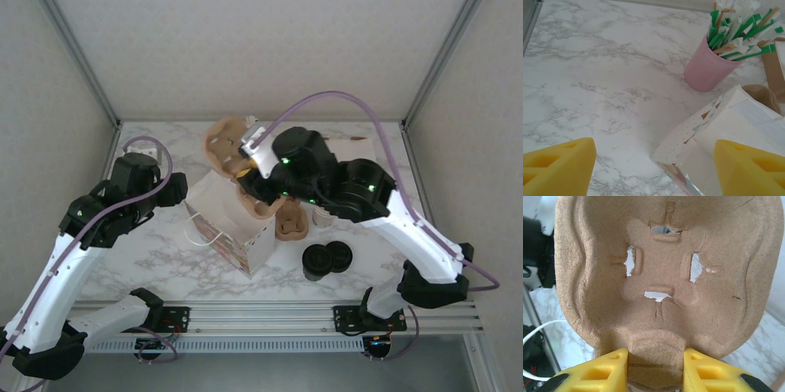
pixel (576,293) range from camera: 8 cm
the pulp cup carrier at (728,298) range from camera: 9 cm
pixel (690,329) range from camera: 10 cm
pixel (763,374) range from camera: 50 cm
pixel (598,239) range from camera: 8 cm
pixel (641,360) range from camera: 8 cm
dist the pulp cup carrier at (728,298) to pixel (752,215): 4 cm
